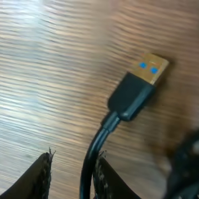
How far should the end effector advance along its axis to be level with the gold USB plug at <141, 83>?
10 mm.
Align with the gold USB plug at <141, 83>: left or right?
Right.
